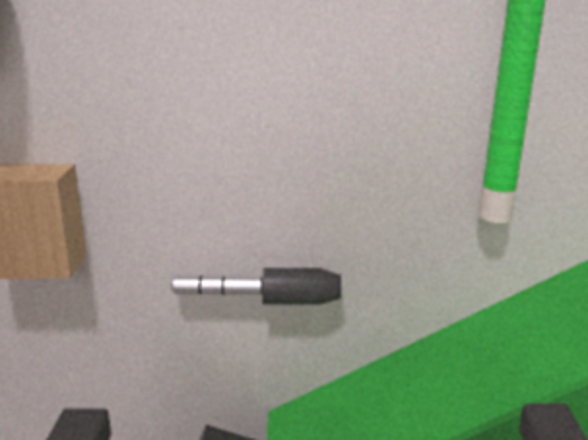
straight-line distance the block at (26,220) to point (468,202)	13.9cm
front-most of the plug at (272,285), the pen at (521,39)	the pen
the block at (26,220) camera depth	19.1cm
